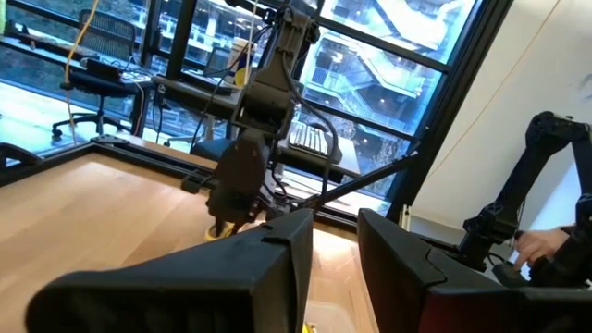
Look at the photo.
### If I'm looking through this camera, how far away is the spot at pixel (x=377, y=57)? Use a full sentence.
The picture puts the spot at pixel (x=377, y=57) at a depth of 3.11 m.

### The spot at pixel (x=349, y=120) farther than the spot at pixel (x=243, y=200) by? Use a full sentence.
The difference in camera distance, the spot at pixel (x=349, y=120) minus the spot at pixel (x=243, y=200), is 2.82 m.

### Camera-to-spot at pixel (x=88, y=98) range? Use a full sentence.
Along the camera's viewing axis, the spot at pixel (x=88, y=98) is 2.92 m out.

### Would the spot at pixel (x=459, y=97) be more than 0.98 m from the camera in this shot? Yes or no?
no

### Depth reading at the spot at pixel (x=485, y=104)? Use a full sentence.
Relative to the camera, the spot at pixel (x=485, y=104) sits at a depth of 2.84 m.

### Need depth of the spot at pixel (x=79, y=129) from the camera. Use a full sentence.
The distance from the camera to the spot at pixel (x=79, y=129) comes out to 2.70 m.

